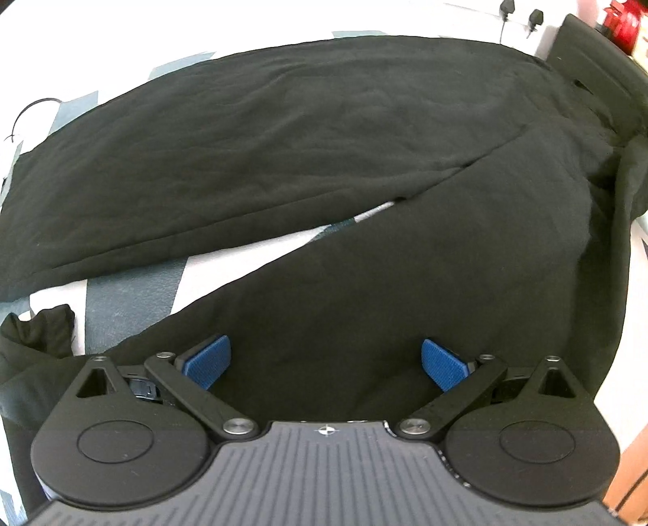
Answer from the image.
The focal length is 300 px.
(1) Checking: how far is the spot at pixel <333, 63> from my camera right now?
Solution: 27 cm.
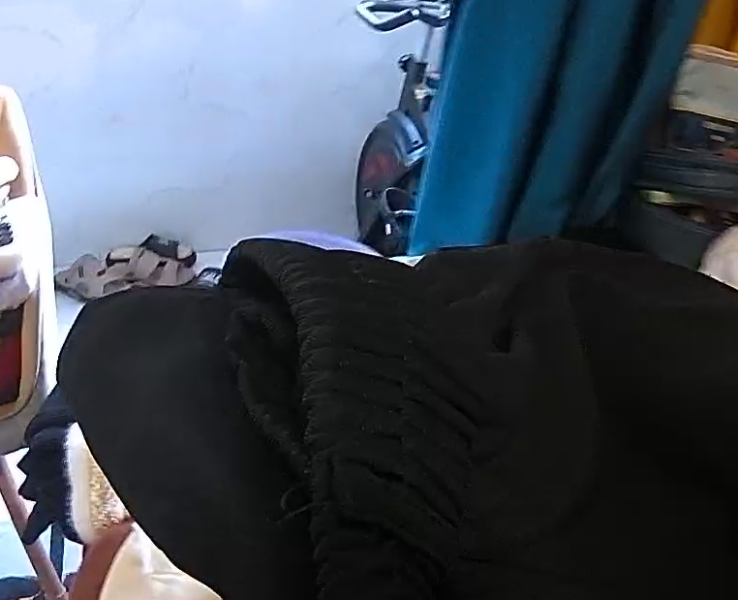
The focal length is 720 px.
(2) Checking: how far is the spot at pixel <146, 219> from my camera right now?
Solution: 232 cm.
